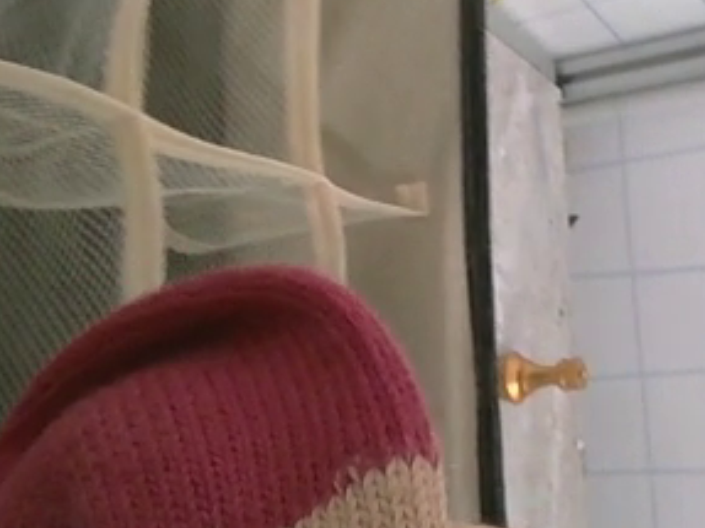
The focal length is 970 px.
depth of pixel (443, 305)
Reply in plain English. Along the camera's viewing axis, pixel (443, 305) is 11.7 in out.
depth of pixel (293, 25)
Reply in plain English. Along the camera's viewing axis, pixel (293, 25) is 10.1 in out.
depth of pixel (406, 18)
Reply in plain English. Along the camera's viewing axis, pixel (406, 18) is 11.9 in out.
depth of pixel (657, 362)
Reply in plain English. Along the camera's viewing axis, pixel (657, 362) is 27.2 in out.
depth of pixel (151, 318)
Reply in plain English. Along the camera's viewing axis, pixel (151, 318) is 4.0 in out.
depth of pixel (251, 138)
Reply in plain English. Along the camera's viewing axis, pixel (251, 138) is 10.3 in out.
